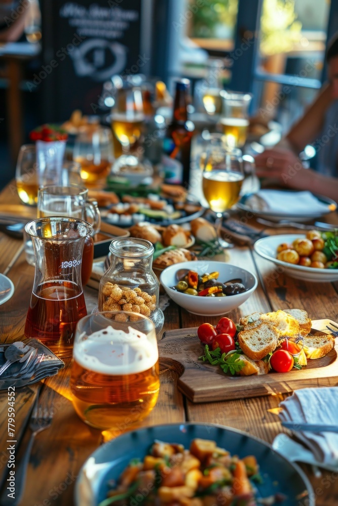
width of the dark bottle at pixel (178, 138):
59 millimeters
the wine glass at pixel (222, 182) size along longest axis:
176 millimeters
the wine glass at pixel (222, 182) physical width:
72 millimeters
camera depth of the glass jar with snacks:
1081 millimeters
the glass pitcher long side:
173 millimeters
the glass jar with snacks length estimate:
132 millimeters
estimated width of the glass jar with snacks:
76 millimeters
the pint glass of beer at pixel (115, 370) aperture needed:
96 millimeters
